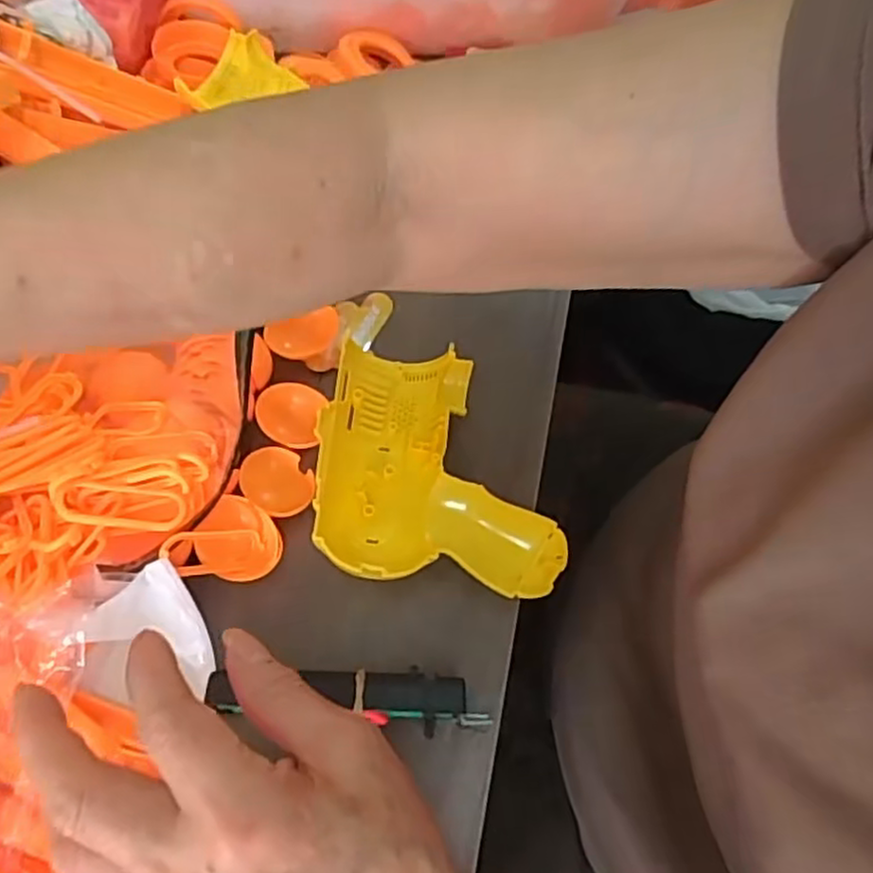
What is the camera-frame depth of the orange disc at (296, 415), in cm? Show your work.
Edges: (255, 404), (327, 404)
Actual size across the line of sight: about 3.9 cm
Size in the image = 327 - 255 = 72 px
Focal length: about 710 px
Depth = focal length * actual size / size in the image = 710 * 3.9 / 72 = 38.5 cm
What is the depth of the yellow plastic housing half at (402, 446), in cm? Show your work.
Edges: (355, 343), (355, 577)
Actual size across the line of sight: about 12.0 cm
Size in the image = 577 - 343 = 234 px
Depth = focal length * actual size / size in the image = 710 * 12.0 / 234 = 36.4 cm
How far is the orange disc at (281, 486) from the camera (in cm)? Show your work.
Edges: (238, 482), (315, 482)
Actual size across the line of sight: about 3.9 cm
Size in the image = 315 - 238 = 77 px
Depth = focal length * actual size / size in the image = 710 * 3.9 / 77 = 36.0 cm
